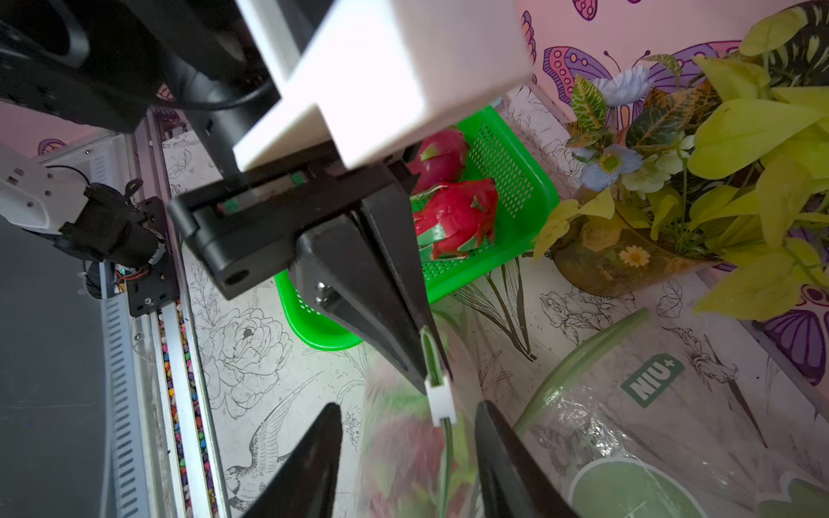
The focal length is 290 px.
How far ahead of the fingertips, along the approach axis, is the green tray located at 499,159? Answer in centimetres.
around 39.8 cm
Is the potted plant located at 660,211 positioned less than 10 cm from the arm's fingertips? (Y/N)
N
Looking at the image, is the green tray located at 499,159 situated on the gripper's left or right?
right
